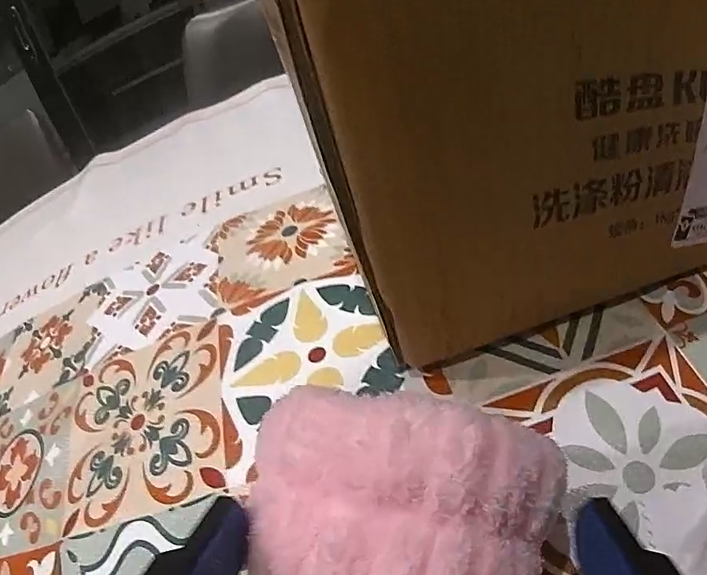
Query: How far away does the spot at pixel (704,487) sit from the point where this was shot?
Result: 118 mm from the camera.
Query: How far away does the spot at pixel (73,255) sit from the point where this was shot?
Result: 363 mm from the camera.
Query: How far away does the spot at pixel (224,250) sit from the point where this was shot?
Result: 288 mm from the camera.
